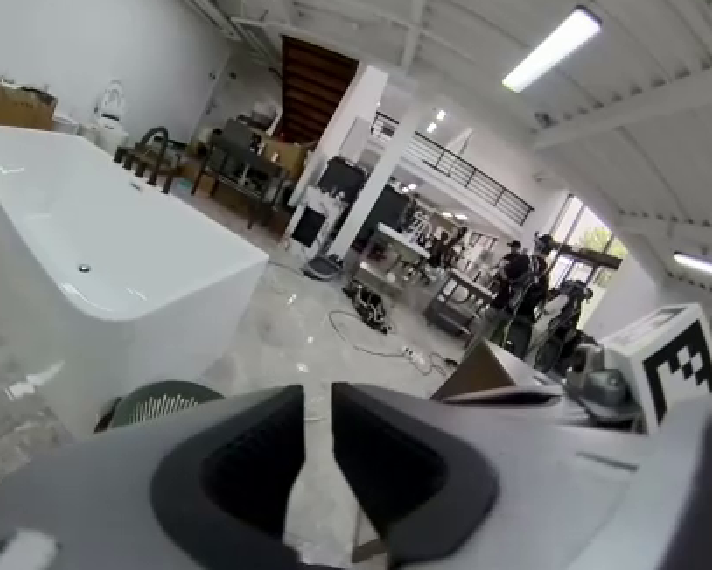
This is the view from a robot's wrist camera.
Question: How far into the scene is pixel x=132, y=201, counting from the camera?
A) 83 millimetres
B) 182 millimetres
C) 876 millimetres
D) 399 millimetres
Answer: C

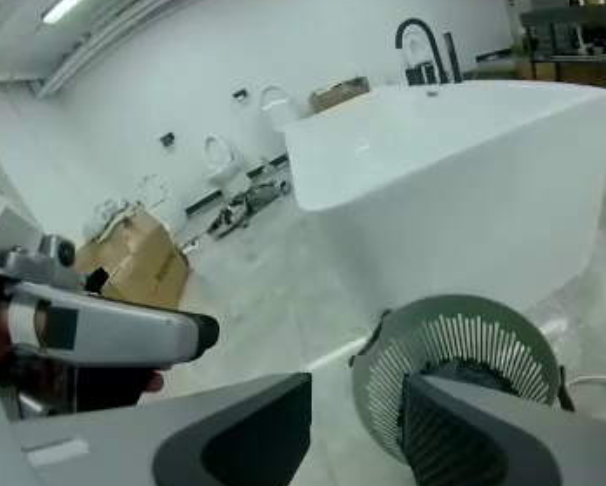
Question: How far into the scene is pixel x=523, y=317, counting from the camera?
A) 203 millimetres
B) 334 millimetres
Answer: B

